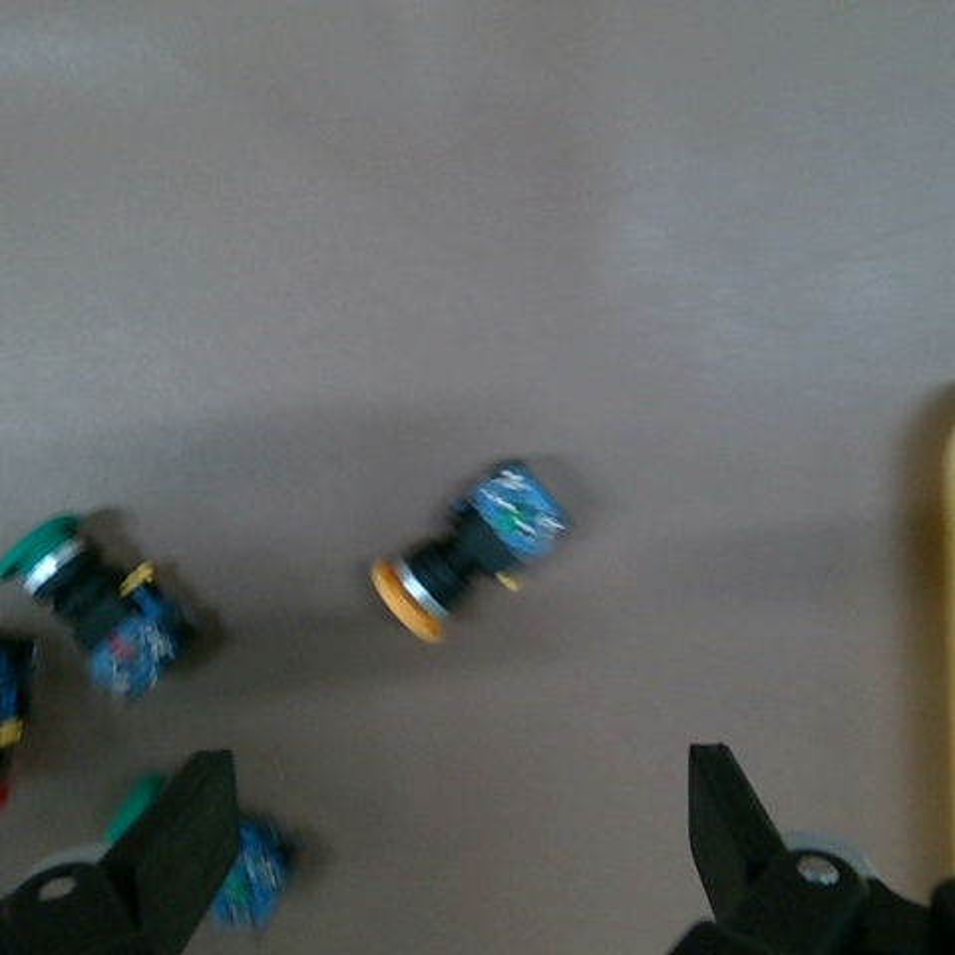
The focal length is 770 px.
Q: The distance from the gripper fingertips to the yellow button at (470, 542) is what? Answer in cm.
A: 14.8
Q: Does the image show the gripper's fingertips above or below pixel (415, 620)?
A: below
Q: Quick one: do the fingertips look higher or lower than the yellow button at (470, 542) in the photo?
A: lower
